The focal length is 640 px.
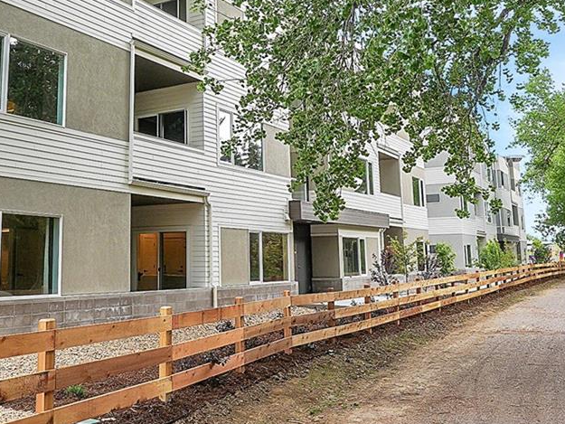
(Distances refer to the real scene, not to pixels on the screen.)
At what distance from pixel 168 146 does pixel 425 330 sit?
7419mm

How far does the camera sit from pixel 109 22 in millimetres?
14153

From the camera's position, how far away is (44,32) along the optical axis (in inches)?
486

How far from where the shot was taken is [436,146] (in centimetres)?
919

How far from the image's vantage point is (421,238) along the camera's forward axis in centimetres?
3461

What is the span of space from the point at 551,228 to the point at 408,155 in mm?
46120

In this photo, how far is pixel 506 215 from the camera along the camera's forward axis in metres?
60.2

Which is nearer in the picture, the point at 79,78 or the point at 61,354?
the point at 61,354

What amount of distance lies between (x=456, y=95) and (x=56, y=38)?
8.08 m

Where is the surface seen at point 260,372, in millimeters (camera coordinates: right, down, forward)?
(-386, 2165, 9365)

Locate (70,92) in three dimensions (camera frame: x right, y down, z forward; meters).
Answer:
(-4.56, -2.55, 12.96)

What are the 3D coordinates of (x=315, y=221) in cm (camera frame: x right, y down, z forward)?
(98, 20, 2317)

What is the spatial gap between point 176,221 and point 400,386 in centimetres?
944

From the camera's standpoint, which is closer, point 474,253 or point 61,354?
point 61,354

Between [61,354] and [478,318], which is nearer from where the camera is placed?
[61,354]

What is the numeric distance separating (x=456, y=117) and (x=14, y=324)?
8190 mm

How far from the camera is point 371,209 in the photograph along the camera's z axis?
27.2m

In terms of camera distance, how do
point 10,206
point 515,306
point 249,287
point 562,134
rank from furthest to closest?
point 562,134, point 515,306, point 249,287, point 10,206

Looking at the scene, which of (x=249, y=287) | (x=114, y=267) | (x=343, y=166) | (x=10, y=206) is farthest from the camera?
(x=249, y=287)

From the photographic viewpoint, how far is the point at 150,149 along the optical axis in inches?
604

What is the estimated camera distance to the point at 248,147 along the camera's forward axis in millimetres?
11429

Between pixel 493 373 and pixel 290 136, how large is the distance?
4.85m

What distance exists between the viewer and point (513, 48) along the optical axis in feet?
30.4
